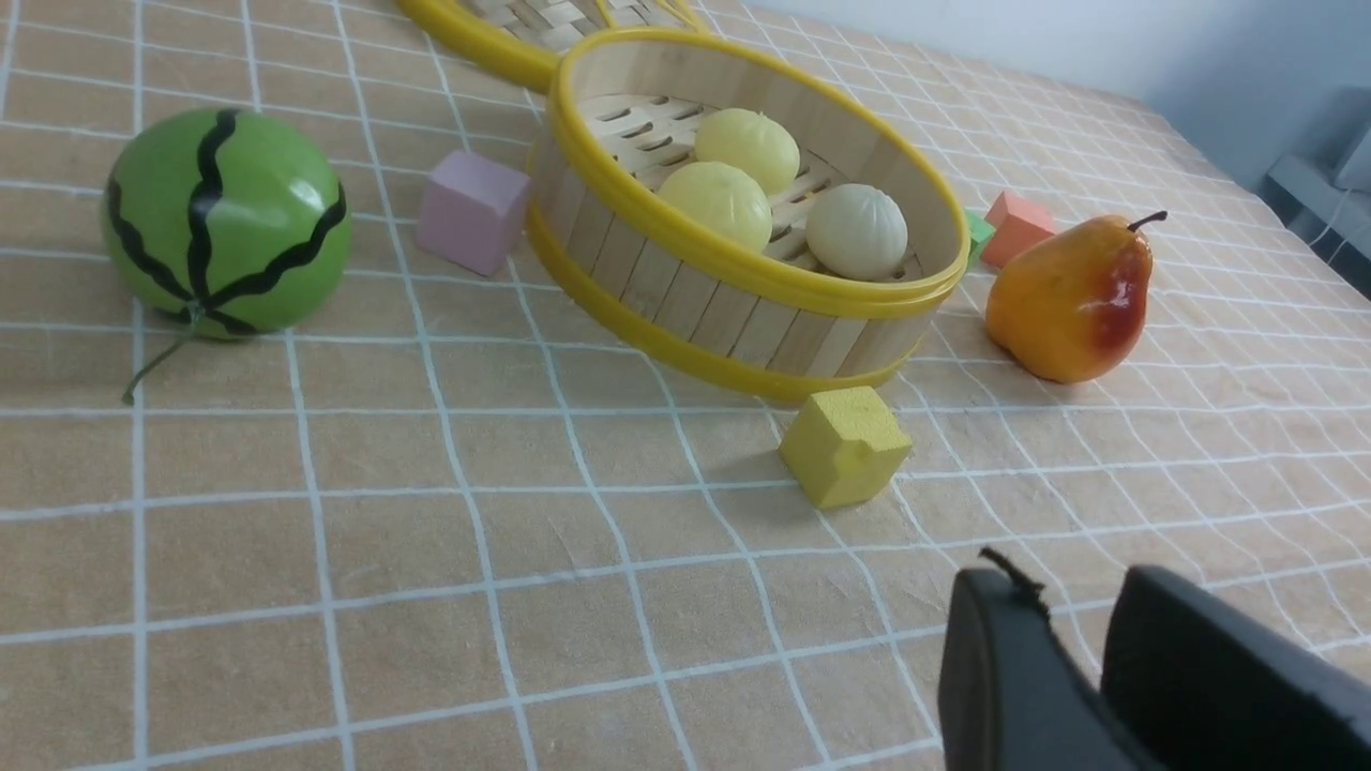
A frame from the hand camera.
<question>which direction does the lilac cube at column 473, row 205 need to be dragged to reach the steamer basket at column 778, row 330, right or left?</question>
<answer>Right</answer>
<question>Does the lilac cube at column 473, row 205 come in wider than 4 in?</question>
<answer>No</answer>
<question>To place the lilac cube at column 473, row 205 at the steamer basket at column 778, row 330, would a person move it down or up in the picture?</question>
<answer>Down</answer>
